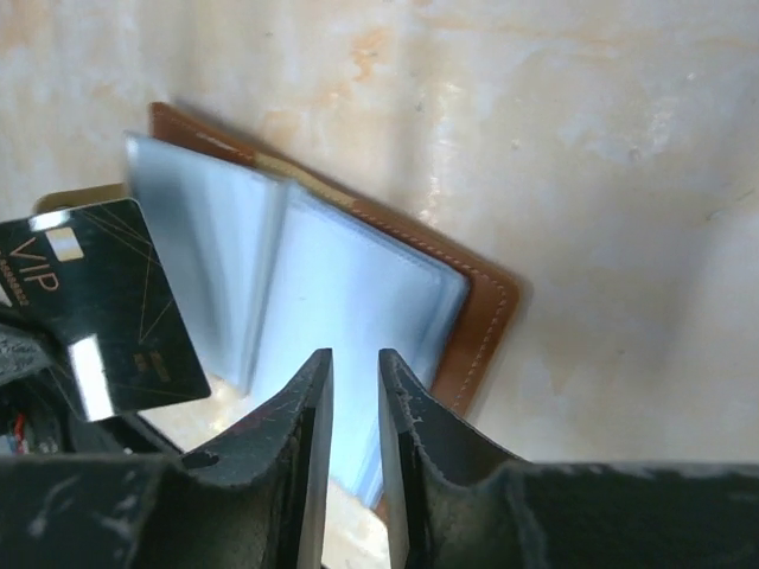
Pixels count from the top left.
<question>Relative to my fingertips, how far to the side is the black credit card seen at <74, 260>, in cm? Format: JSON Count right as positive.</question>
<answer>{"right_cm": -9.5}</answer>
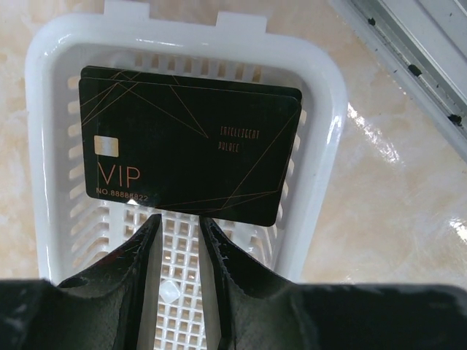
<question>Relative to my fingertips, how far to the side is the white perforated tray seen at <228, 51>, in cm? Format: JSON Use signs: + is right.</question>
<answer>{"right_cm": 1.6}</answer>
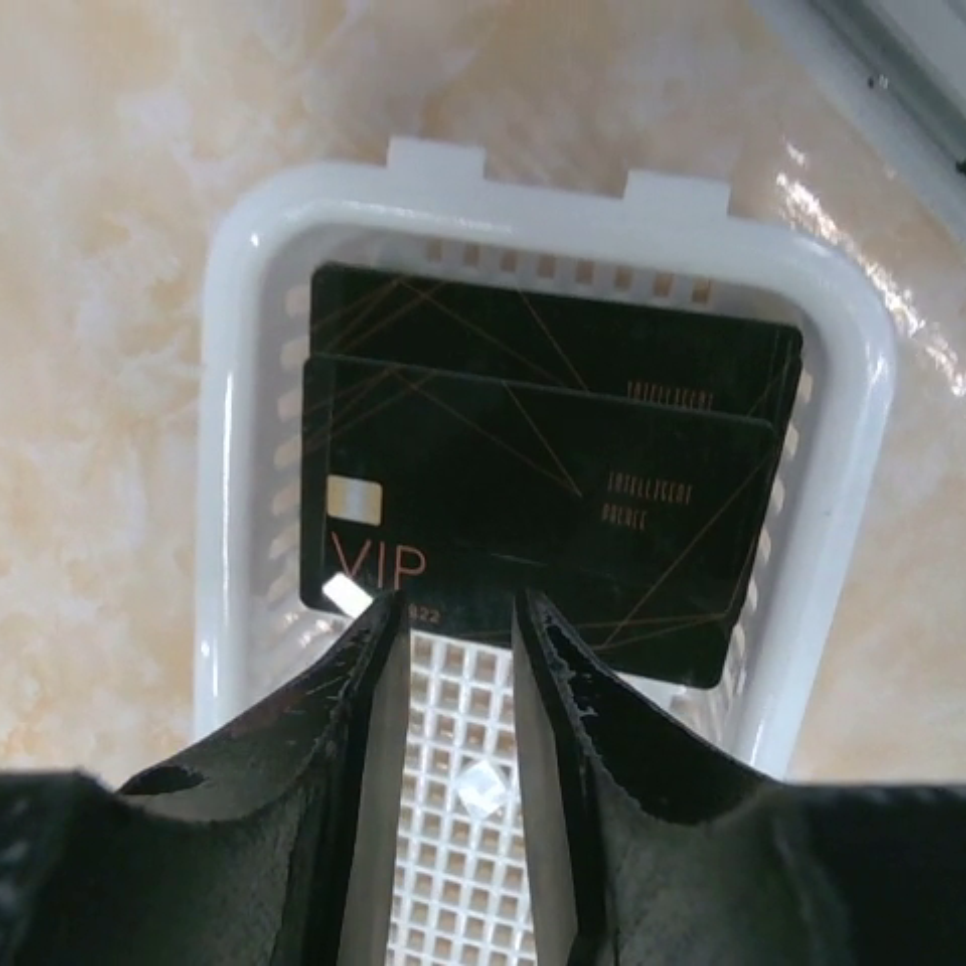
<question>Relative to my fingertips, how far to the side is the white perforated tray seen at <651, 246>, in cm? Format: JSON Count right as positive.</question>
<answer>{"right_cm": 2.8}</answer>
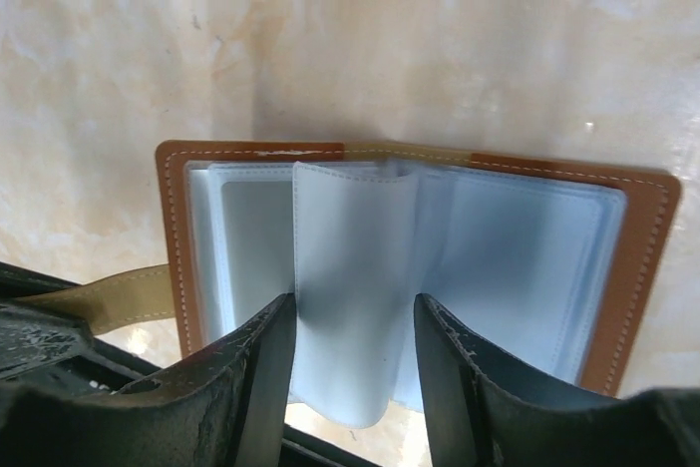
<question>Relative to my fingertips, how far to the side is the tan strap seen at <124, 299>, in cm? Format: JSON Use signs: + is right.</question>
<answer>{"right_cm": -7.5}</answer>
